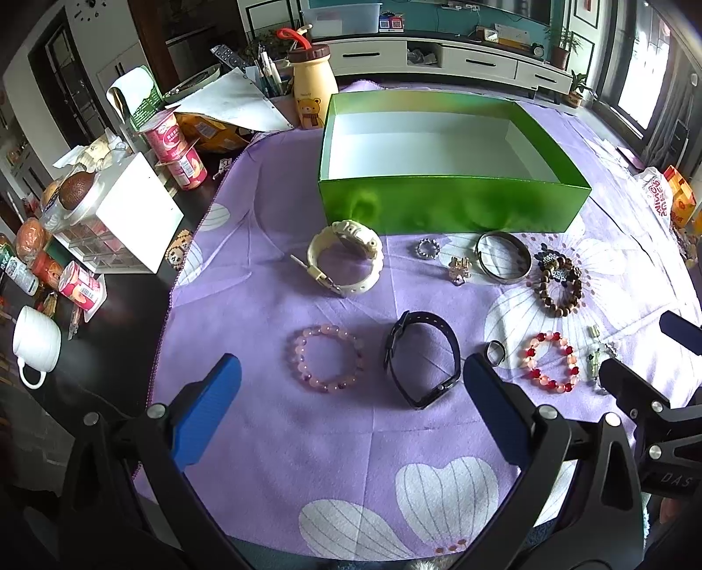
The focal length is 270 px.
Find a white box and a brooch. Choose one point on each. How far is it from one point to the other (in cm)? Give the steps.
White box: pixel (132, 211), depth ≈ 22.1 cm
Brooch: pixel (460, 268), depth ≈ 22.1 cm
Difference in the image plane ≈ 34.6 cm
Depth difference = 22.1 − 22.1 = 0.0 cm
Distance = √(difference in the image plane² + depth difference²) = √(34.6² + 0.0²) = 34.6 cm
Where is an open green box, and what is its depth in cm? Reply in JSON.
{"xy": [452, 206], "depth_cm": 22.1}
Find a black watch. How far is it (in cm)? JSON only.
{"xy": [421, 358], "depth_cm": 19.8}
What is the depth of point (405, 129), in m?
0.349
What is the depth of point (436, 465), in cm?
15.3
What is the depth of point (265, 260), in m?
0.257
